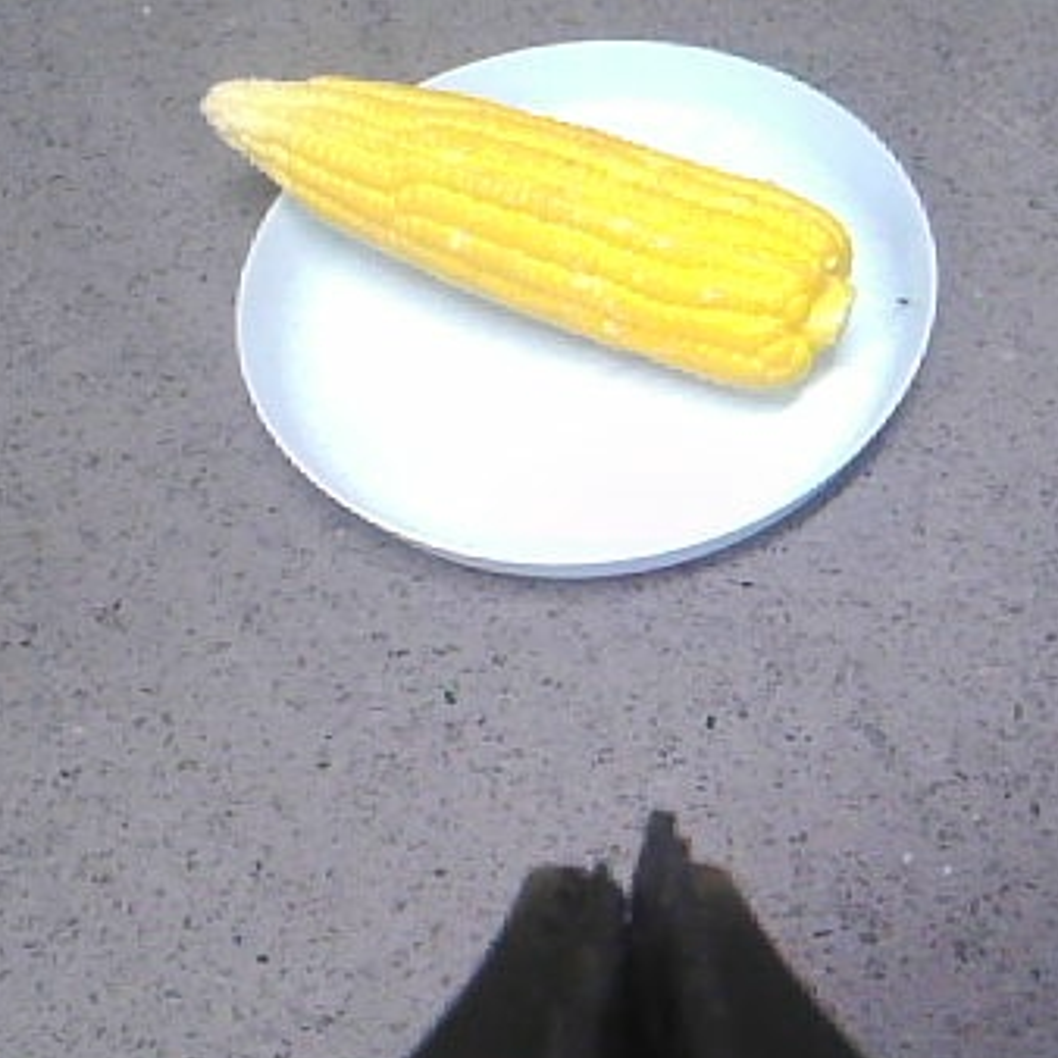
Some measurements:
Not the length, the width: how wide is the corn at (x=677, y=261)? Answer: about 4.7 cm
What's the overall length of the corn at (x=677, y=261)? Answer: about 18.0 cm
